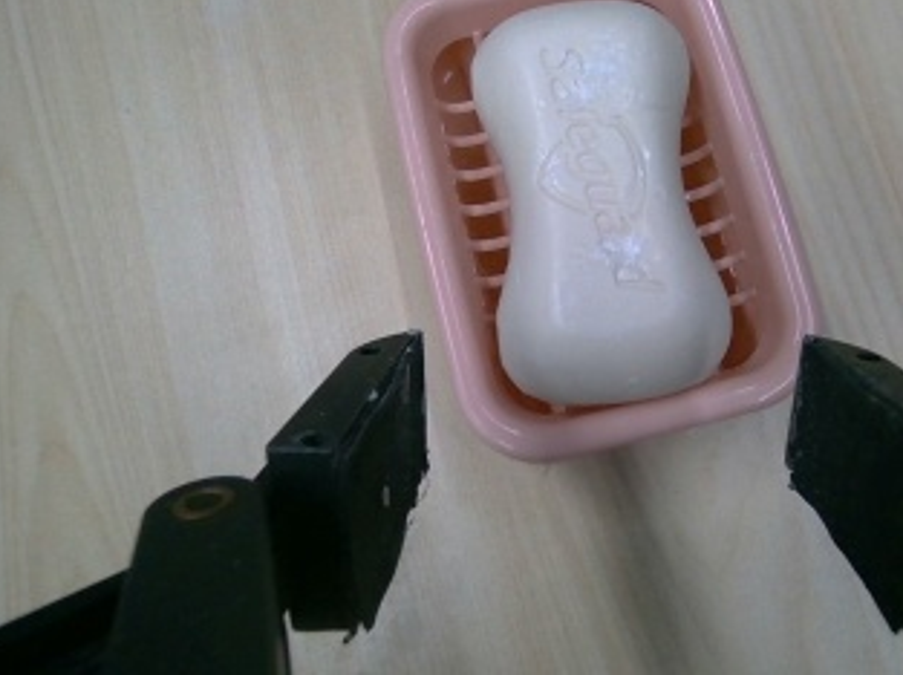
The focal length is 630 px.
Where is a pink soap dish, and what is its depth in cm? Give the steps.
Position in the image: (451, 12)
Opposite edges: (421, 239), (772, 157)
Size in the image = √((772 − 421)² + (239 − 157)²) = 360 px
Physical size ≈ 8.6 cm
Distance = focal length × physical size ÷ size in the image = 630 × 8.6 ÷ 360 = 15.1 cm
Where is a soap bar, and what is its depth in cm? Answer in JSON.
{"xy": [613, 310], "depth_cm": 12.8}
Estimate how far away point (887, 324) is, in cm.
17.4
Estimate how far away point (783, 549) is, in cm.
16.6
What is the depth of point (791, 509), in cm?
16.8
